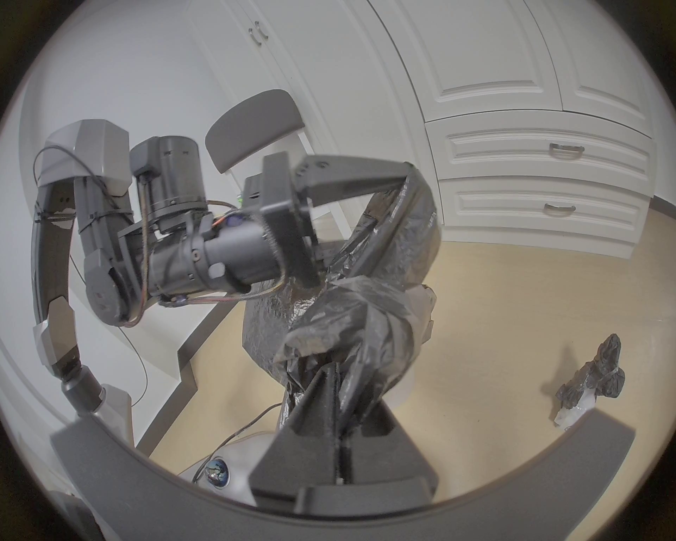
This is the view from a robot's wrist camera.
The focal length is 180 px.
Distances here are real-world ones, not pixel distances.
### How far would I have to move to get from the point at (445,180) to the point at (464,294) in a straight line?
It's about 36.0 cm.

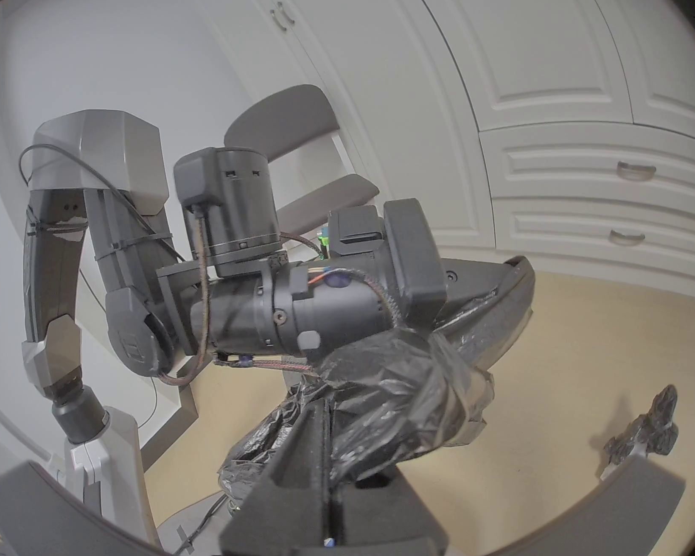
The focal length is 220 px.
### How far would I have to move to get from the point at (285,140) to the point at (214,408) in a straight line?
It's about 102.3 cm.

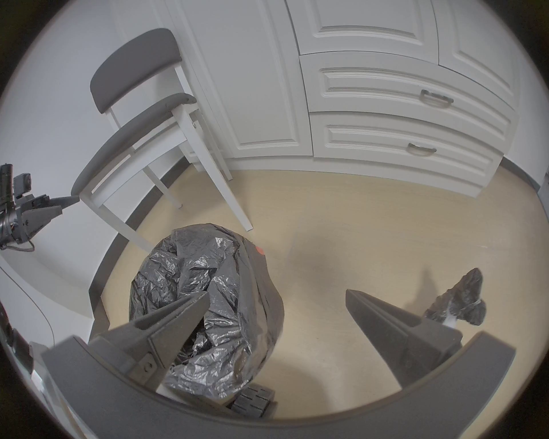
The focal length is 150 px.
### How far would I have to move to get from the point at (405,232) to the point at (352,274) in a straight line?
It's about 22.6 cm.

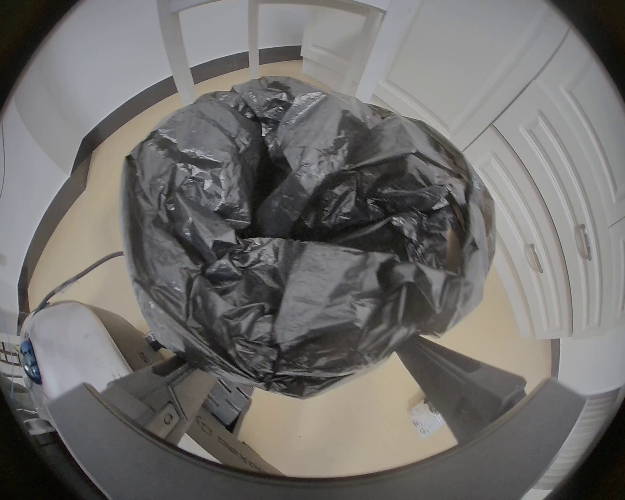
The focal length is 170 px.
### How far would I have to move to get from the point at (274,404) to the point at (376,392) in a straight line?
It's about 20.1 cm.

